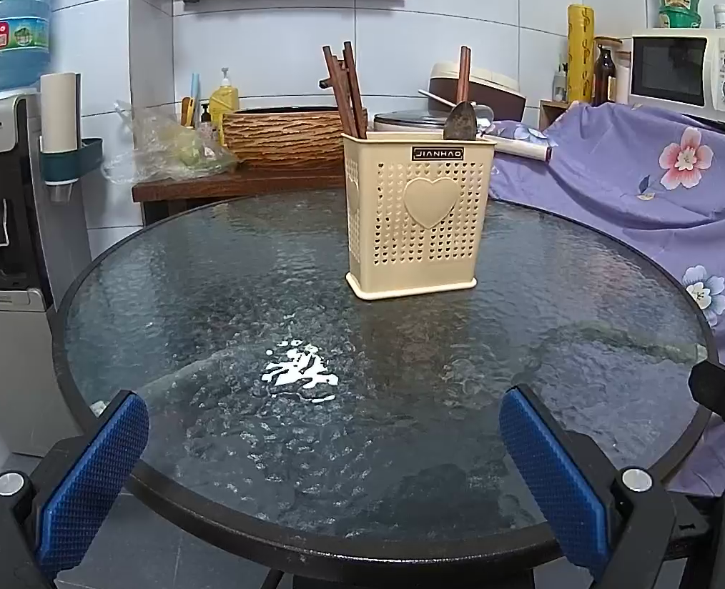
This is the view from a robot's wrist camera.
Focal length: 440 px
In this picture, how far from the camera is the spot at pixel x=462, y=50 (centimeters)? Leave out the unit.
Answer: 43.6
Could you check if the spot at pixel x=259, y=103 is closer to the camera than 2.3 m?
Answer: Yes.
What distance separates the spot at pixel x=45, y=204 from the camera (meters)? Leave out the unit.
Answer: 0.750
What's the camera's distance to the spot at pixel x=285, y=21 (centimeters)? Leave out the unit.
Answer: 118.6
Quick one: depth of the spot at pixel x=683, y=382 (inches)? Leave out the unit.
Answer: 12.1
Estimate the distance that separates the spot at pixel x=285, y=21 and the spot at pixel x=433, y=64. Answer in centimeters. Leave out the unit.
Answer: 51.1
